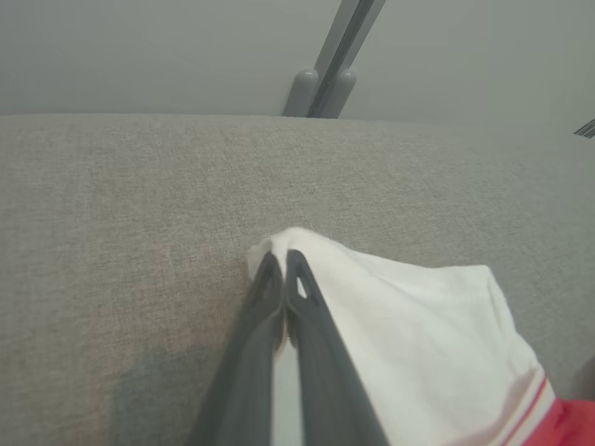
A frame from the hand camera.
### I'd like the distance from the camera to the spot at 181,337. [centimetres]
roughly 10.3 cm

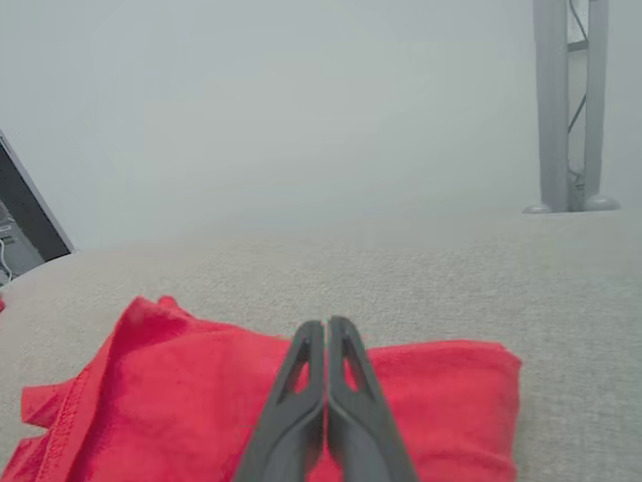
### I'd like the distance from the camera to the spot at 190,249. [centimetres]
roughly 48.6 cm

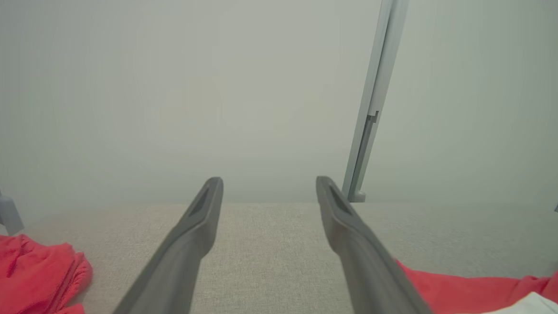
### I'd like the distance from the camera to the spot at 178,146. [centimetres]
roughly 61.9 cm

